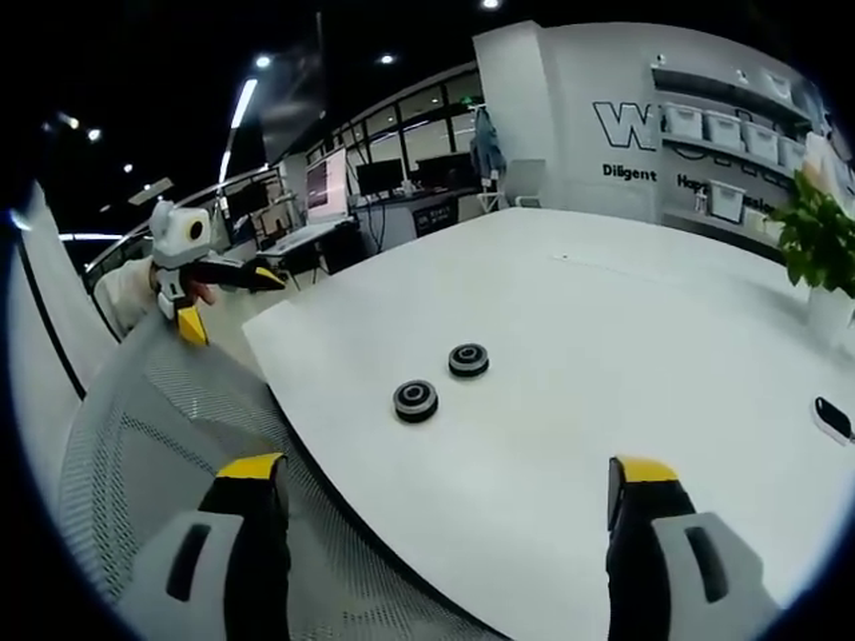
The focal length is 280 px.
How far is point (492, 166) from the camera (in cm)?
227.2
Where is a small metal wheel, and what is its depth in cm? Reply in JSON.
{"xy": [417, 401], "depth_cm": 25.7}
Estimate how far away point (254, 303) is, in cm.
288.8
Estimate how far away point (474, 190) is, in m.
2.459
